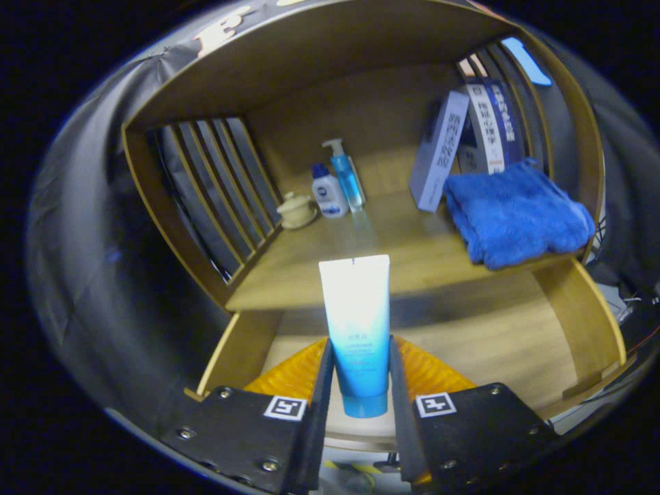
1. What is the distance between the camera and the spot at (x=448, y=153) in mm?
288 millimetres
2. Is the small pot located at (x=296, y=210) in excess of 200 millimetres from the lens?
yes
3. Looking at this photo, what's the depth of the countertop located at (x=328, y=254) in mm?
357 millimetres
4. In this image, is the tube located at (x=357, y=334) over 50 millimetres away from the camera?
yes
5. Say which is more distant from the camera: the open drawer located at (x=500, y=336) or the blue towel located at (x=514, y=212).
the open drawer
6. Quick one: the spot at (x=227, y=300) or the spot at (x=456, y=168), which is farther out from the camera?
the spot at (x=456, y=168)
